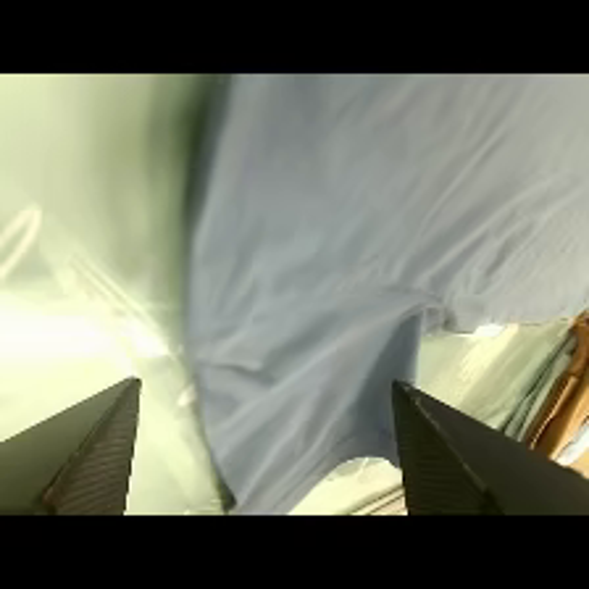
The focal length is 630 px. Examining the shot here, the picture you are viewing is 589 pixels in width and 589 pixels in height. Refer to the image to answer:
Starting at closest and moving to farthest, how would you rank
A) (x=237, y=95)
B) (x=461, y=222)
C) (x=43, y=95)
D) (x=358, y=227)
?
(x=43, y=95)
(x=237, y=95)
(x=358, y=227)
(x=461, y=222)

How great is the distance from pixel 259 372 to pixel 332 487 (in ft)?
0.638

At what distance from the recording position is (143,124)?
0.553ft

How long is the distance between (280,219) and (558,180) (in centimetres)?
27.5

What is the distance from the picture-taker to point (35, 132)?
148mm

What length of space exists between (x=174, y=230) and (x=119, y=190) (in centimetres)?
2.7

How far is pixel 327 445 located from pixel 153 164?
0.251 meters

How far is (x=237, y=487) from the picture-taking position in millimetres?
327

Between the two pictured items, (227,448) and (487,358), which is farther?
(487,358)

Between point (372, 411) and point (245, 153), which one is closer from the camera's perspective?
point (245, 153)

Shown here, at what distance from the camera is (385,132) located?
25.4 centimetres

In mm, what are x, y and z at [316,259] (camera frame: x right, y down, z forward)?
(18, -19, 267)

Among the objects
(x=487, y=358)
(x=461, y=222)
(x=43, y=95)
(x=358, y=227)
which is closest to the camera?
(x=43, y=95)

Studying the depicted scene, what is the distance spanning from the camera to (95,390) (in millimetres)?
212

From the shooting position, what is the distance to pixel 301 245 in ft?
0.829

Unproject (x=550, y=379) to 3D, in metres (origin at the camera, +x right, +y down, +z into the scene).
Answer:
(0.329, 0.090, 0.752)

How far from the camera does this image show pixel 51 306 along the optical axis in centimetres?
17.9

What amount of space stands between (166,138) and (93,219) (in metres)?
0.031

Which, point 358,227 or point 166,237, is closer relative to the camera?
point 166,237

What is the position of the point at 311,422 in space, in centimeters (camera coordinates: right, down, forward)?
(2.1, 6.5, 34.9)

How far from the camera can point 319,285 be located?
11.05 inches

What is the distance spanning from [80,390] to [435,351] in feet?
0.948

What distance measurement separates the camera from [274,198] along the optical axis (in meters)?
0.225
